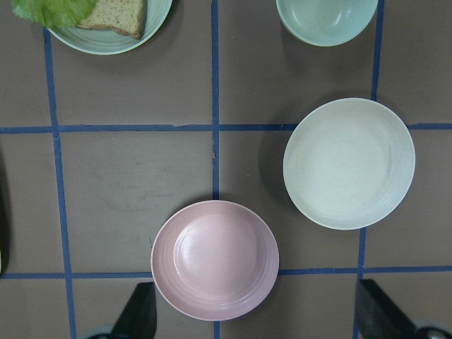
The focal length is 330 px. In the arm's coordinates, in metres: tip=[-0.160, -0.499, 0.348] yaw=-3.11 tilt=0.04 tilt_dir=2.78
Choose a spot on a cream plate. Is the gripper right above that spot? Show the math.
Cream plate: at (349, 165)
Spot straight below the gripper: (229, 178)
Error right in the picture ≈ 0.189 m
Error up in the picture ≈ 0.016 m
Picture right, in the arm's axes = (cos(yaw), sin(yaw)) = (cos(-3.11), sin(-3.11)) = (-1.000, -0.032)
Picture up, in the arm's axes = (-sin(yaw), cos(yaw)) = (0.032, -1.000)
Move = error right × picture right + error up × picture up = 0.189 × (-1.000, -0.032) + 0.016 × (0.032, -1.000) = (-0.188, -0.022) m
Goal = tip + move = (-0.160, -0.499) + (-0.188, -0.022) = (-0.348, -0.521) m
Distance to move = √((-0.188)² + (-0.022)²) = 0.189 m
Lined up (within 0.02 m)? 0.189 ≥ 0.02, so no
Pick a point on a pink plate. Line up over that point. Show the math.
Pink plate: at (215, 256)
Spot straight below the gripper: (229, 178)
Error right in the picture ≈ -0.024 m
Error up in the picture ≈ -0.129 m
Picture right, in the arm's axes = (cos(yaw), sin(yaw)) = (cos(-3.11), sin(-3.11)) = (-1.000, -0.032)
Picture up, in the arm's axes = (-sin(yaw), cos(yaw)) = (0.032, -1.000)
Move = error right × picture right + error up × picture up = -0.024 × (-1.000, -0.032) + (-0.129) × (0.032, -1.000) = (0.020, 0.130) m
Goal = tip + move = (-0.160, -0.499) + (0.020, 0.130) = (-0.140, -0.369) m
Distance to move = √(0.020² + 0.130²) = 0.132 m
Lined up already (within 0.02 m)? 0.132 ≥ 0.02, so no
